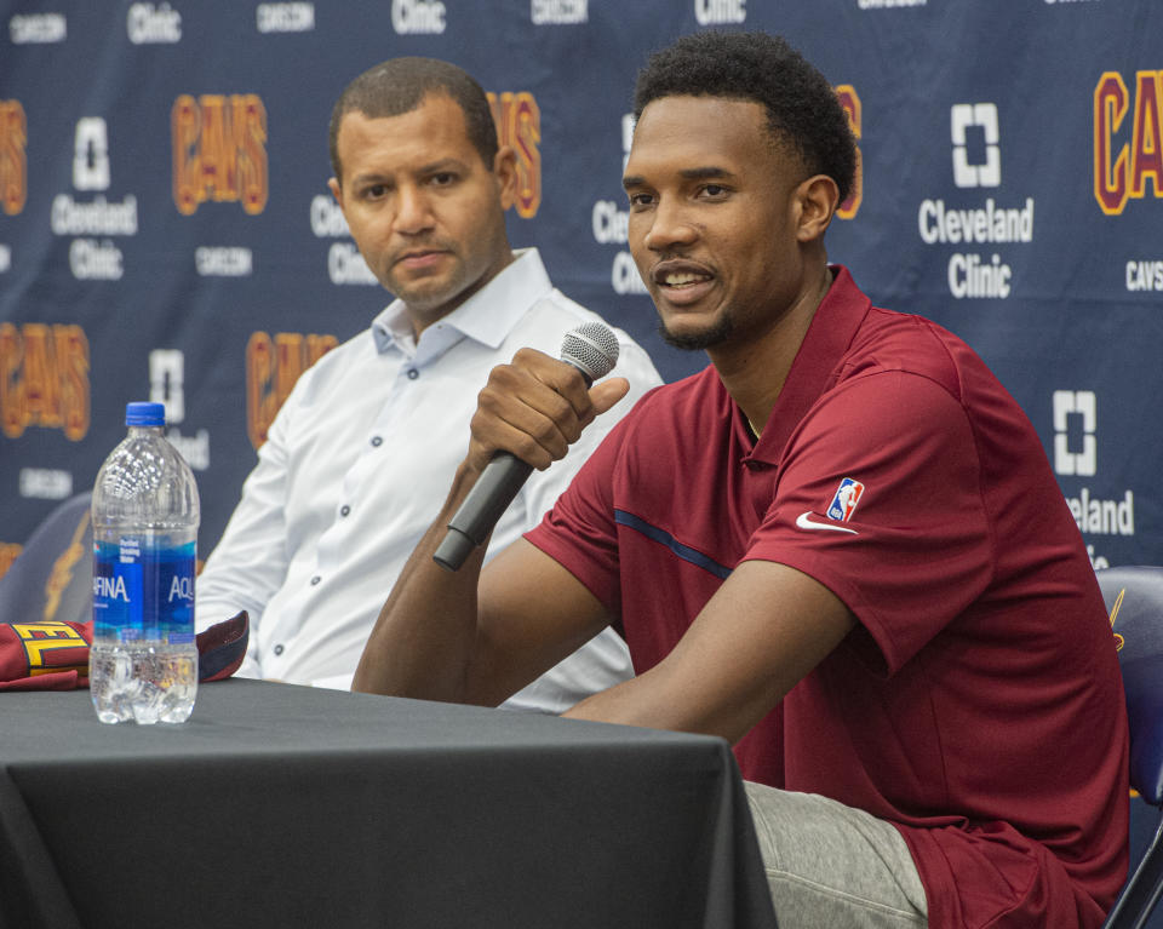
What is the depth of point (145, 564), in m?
3.72
